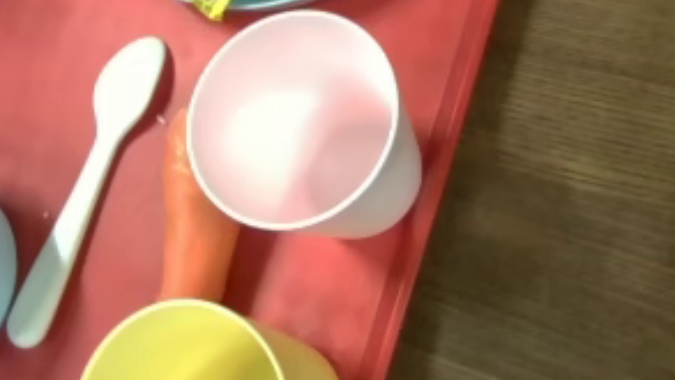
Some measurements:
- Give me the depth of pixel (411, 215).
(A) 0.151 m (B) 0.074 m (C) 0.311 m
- C
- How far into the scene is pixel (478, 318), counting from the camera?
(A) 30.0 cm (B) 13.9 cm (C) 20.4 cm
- A
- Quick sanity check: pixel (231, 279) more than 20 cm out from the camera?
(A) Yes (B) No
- A
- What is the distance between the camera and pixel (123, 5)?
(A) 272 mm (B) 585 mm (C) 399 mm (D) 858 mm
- C
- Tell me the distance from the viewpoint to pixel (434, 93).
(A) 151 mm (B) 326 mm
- B
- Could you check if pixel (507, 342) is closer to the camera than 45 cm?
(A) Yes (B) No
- A
